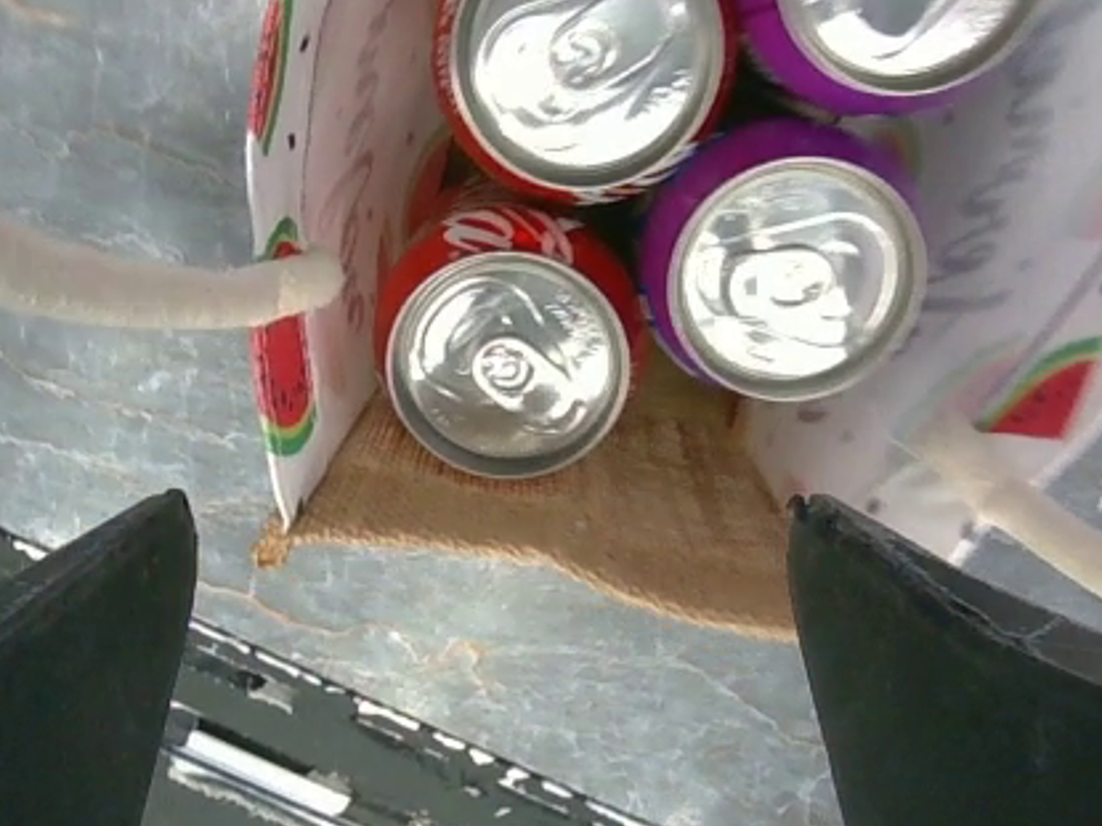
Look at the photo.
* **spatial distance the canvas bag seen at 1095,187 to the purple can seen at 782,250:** 0.071m
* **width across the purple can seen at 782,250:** 0.059m
